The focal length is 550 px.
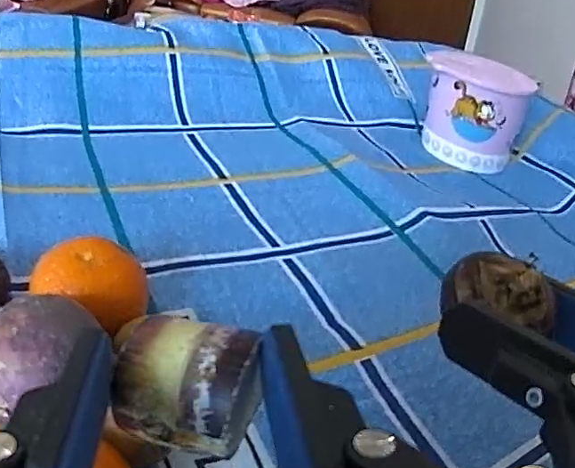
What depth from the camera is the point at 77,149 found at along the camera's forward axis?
0.336m

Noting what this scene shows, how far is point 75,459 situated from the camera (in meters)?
0.078

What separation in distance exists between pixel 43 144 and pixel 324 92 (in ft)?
0.854

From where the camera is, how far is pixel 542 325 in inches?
6.00

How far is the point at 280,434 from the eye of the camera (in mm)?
96

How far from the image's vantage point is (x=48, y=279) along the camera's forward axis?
0.187 m

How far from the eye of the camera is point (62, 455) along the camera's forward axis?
2.89 inches

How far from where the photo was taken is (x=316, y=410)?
9.1 centimetres

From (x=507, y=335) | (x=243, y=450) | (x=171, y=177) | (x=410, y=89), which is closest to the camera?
(x=507, y=335)

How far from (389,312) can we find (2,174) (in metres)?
0.228

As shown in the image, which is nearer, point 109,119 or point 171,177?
point 171,177

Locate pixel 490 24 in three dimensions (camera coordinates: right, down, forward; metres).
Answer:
(1.671, -1.605, 3.892)

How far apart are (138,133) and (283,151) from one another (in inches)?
4.18

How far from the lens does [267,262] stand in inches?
10.77

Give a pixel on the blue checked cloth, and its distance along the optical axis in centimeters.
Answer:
(165, 165), 34.2 centimeters

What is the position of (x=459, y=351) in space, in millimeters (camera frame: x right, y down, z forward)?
(51, 34, 150)

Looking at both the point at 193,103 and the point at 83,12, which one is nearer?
the point at 193,103

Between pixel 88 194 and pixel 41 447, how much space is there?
0.238 metres
